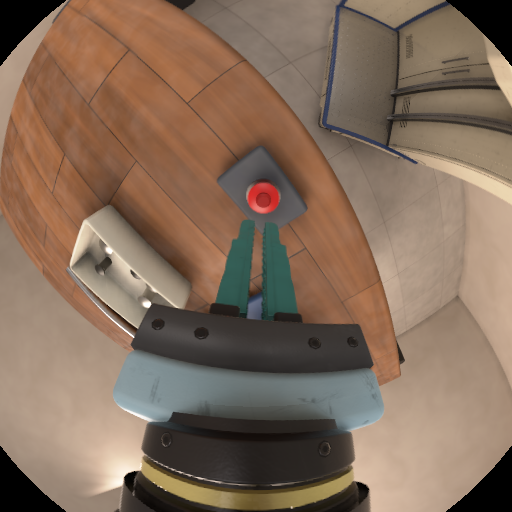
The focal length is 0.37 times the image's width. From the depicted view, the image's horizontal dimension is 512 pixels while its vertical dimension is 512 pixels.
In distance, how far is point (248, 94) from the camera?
0.468ft

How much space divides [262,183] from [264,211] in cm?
2.7

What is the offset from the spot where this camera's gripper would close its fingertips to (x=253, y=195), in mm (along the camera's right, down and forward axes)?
(-5, -32, 4)

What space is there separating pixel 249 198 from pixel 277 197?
2.6 cm

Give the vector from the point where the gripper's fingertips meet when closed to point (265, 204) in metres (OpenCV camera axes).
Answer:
(0.006, -0.023, 0.002)

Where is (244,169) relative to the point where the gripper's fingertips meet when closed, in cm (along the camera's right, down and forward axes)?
(-1.4, -6.0, 0.5)

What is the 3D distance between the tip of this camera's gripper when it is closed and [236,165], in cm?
6.8

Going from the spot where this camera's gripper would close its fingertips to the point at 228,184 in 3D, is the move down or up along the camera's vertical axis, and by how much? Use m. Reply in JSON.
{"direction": "up", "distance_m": 0.048}

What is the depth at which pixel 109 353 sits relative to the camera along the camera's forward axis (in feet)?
5.409

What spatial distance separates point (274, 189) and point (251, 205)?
0.087ft

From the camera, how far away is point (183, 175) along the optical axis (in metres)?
0.191

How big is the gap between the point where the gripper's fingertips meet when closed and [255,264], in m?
0.095

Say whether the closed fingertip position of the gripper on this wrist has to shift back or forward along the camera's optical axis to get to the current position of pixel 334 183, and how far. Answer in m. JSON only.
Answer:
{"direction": "forward", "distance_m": 0.025}

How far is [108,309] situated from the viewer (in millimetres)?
330

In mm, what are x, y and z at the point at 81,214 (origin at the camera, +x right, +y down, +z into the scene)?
(-283, -67, 215)

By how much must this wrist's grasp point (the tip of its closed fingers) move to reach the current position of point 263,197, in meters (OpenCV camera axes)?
(0.004, -0.029, -0.002)

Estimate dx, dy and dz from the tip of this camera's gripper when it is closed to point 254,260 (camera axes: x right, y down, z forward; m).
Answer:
(-0.004, 0.029, 0.085)

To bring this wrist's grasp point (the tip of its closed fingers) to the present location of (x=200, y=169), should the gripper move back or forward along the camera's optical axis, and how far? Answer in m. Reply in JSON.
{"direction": "forward", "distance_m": 0.021}

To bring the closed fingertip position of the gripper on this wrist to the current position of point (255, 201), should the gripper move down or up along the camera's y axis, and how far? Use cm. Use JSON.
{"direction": "up", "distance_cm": 2.8}

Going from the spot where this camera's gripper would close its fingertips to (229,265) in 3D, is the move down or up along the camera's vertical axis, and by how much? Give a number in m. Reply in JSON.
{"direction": "down", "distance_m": 0.028}
